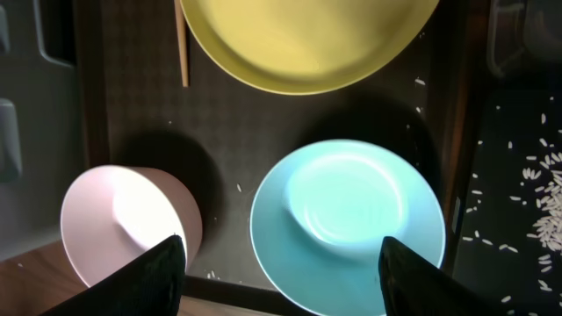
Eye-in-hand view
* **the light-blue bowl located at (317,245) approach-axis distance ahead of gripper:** 4 inches
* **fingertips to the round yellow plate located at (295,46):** 7 inches
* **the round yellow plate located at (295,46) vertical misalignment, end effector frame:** up by 2 inches
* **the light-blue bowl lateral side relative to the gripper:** right
